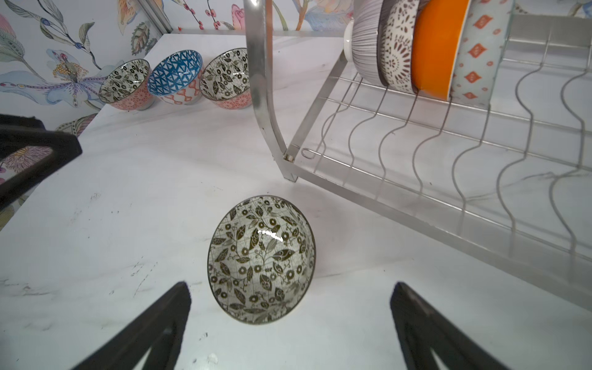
Prompt: Is the straight-line separation between the lone leafy bowl at (x=261, y=259) and the gripper's fingertips at most 10 inches? Yes or no?
Response: yes

Prompt: If the diamond-patterned bowl at (x=478, y=51) stays put, which way does the lone leafy bowl at (x=261, y=259) go to reach it, right or left?
Response: right

Prompt: Is the orange bowl at (x=437, y=48) outside the sphere of radius 18 inches centered on the gripper fingertips? Yes or no?
Response: no

Prompt: The lone leafy bowl at (x=261, y=259) is fixed in place; which horizontal direction should the dotted bowl at (x=398, y=45) be shifted to reach it?
Response: left

Prompt: Measured from the camera's view, what's the offset of the orange bowl at (x=437, y=48) from the striped bowl at (x=365, y=42) in left/right, up/down and forward/back? Answer in inches.
Response: 2.4 right, 1.0 down, 1.2 back

Prompt: On the screen, to get to the lone leafy bowl at (x=261, y=259), which vertical direction does the dotted bowl at (x=398, y=45) need to take?
Response: down

